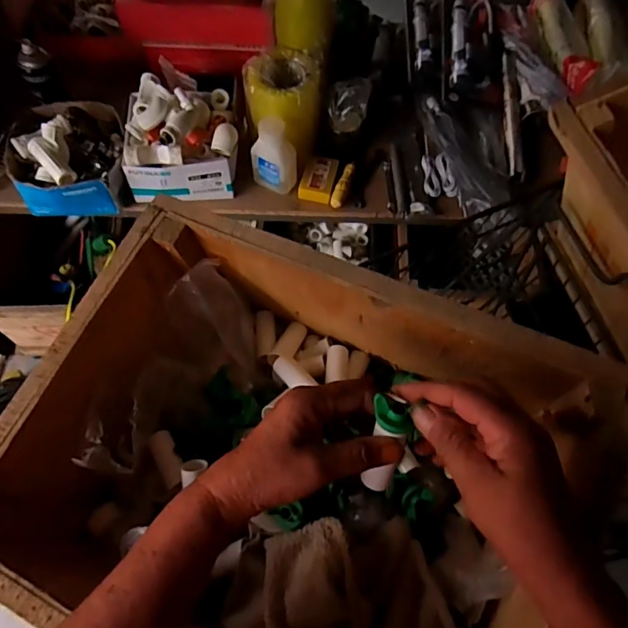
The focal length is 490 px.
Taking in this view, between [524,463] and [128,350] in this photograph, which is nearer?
[524,463]

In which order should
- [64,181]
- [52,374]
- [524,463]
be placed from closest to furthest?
[524,463]
[52,374]
[64,181]

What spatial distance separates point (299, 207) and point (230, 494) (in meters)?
0.79

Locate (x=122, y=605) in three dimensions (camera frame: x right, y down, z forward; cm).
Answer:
(-10.3, 15.7, 26.4)

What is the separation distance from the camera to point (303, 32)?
0.95m

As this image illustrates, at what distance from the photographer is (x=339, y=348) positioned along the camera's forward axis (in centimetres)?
50.7

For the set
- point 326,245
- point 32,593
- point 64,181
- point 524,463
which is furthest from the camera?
point 326,245

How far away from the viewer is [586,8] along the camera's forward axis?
129.4 cm

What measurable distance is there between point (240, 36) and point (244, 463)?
1.11 meters

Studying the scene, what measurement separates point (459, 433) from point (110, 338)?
0.938ft

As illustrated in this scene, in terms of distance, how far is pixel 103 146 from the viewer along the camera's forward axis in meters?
0.94

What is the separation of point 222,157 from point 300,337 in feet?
1.79

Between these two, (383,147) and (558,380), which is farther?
(383,147)

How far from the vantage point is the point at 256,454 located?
30.2 centimetres

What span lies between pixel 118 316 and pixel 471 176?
85.8 cm

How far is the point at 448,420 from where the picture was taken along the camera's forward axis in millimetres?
303

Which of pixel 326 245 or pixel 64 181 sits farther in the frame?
pixel 326 245

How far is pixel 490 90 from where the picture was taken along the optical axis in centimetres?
113.7

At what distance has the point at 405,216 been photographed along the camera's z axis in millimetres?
997

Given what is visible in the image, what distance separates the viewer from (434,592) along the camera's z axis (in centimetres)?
37.3

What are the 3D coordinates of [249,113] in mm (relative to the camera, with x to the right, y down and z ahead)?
(-124, -386, 940)

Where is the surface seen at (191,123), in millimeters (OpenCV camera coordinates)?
(-229, -357, 915)

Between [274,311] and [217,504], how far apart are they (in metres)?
0.29
